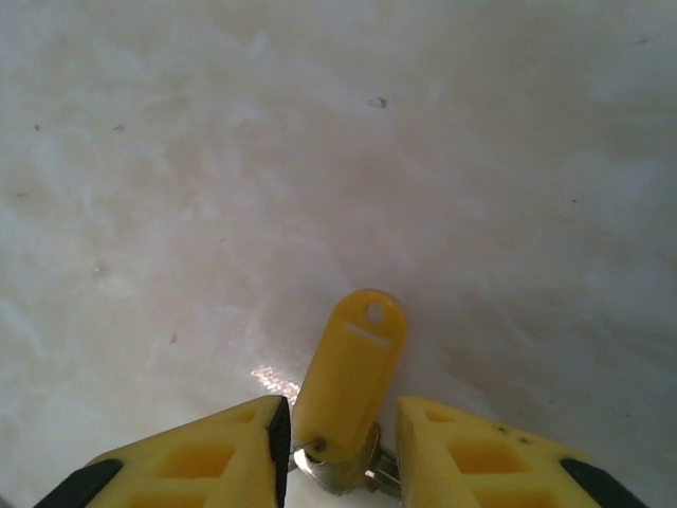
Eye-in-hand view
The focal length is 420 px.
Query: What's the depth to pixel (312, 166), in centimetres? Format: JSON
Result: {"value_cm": 12.3}
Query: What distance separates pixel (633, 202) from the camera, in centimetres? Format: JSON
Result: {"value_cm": 10.2}
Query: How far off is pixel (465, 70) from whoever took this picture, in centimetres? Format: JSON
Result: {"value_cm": 11.4}
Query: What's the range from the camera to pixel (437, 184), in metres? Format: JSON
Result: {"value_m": 0.114}
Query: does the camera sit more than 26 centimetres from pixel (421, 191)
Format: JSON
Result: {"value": false}
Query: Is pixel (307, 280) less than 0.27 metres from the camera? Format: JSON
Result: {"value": true}
